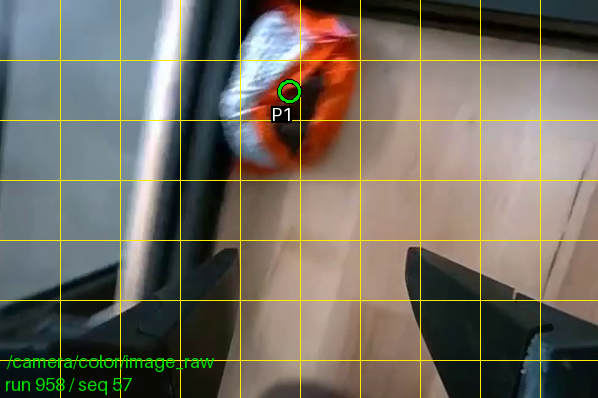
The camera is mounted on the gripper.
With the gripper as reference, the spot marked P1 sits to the left.
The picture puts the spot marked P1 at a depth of 113 millimetres.
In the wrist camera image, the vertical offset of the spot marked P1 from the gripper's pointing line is 48 millimetres up.
